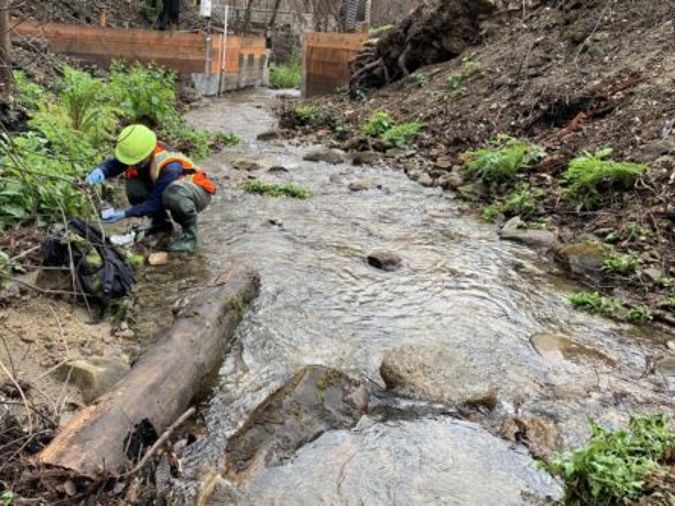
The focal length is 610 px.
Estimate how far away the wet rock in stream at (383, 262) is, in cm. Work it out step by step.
Opposite edges: (365, 259), (401, 262)
True span ≈ 35.0 cm
Span in pixels = √((401 - 365)² + (262 - 259)²) = 36 px
Depth = focal length · true span / span in pixels = 610 · 35.0 / 36 = 593.1 cm
